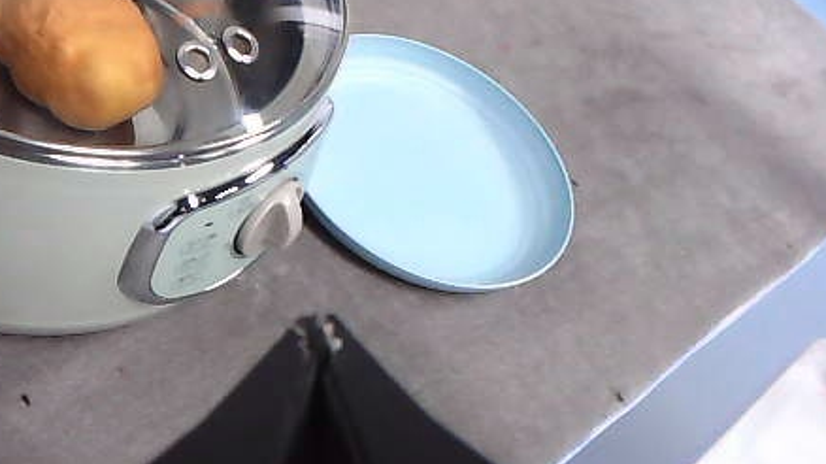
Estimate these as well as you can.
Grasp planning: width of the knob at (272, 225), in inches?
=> Maybe 1.4 in.
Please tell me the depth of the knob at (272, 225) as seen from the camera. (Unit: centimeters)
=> Roughly 35.6 cm.
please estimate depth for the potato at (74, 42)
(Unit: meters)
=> It's roughly 0.362 m from the lens.
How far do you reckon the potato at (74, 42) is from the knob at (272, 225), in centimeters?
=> Looks like 11.4 cm.
